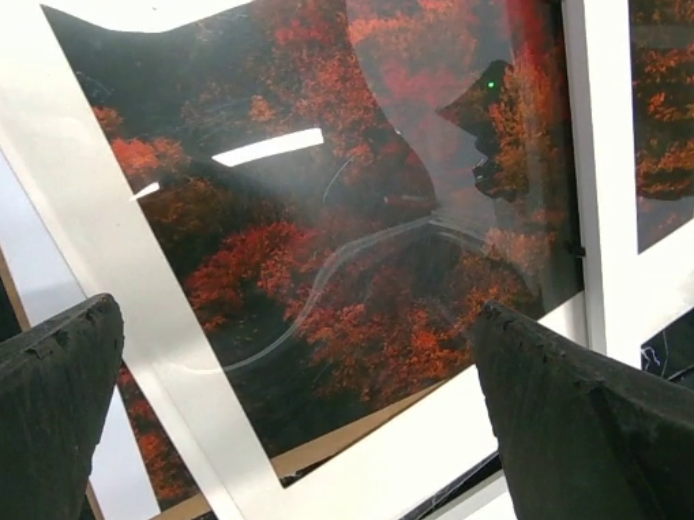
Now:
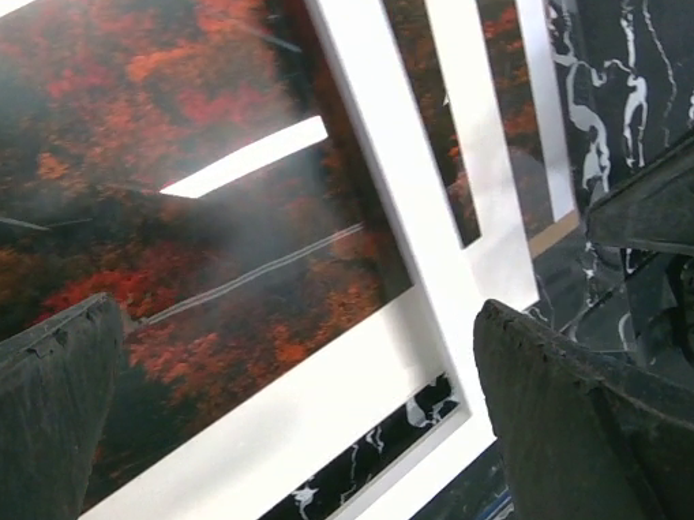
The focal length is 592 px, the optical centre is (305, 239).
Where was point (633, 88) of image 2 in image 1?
out of view
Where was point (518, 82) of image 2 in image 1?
[688, 116]
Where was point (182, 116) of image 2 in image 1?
[383, 86]
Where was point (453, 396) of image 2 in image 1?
hidden
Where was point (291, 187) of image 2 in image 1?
[461, 176]
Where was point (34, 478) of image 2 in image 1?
on the gripper
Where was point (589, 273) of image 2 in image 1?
out of view
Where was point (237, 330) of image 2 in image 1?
[383, 307]
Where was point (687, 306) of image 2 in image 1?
out of view
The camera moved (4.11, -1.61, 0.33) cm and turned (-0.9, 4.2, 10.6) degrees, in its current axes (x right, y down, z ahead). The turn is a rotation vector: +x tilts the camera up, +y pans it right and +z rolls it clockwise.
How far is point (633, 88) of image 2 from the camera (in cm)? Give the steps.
Match in image 1: out of view, so can't triangulate
Depth ≈ 31.4 cm
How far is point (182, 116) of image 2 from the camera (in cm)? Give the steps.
Match in image 1: (383, 86)
Lens distortion: small
With the camera's turn undone = (383, 86) rotated by (0.9, -4.2, -10.6) degrees = (309, 69)
Shift in x = 309 − 182 = 127 px
Pixels from centre = 309 − 305 = 4 px
Depth = (focal length × move right − pixels from centre × move ahead) ÷ shift = (592 × 4.11 − 4 × 0.33) ÷ 127 = (2433.12 − 1.32) ÷ 127 = 2431.8 ÷ 127 = 19.1 cm
